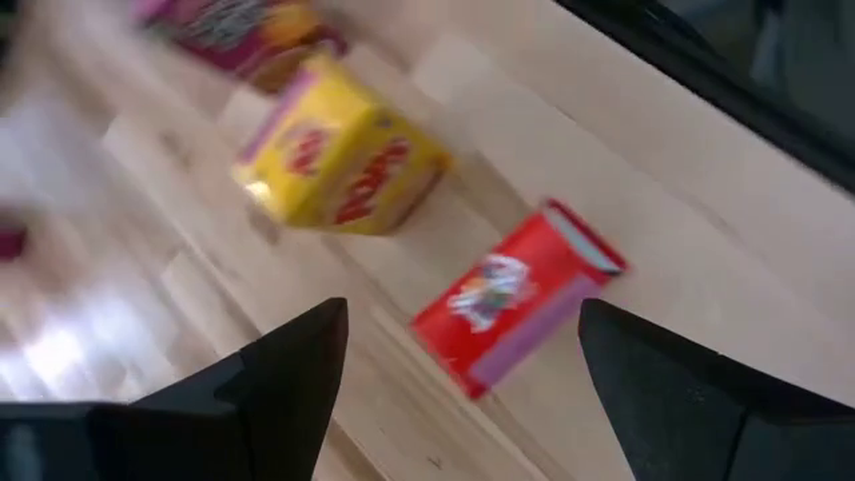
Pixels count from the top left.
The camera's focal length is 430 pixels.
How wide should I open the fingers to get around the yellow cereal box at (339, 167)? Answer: About 66 millimetres
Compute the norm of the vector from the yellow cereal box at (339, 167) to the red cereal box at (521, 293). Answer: About 97 millimetres
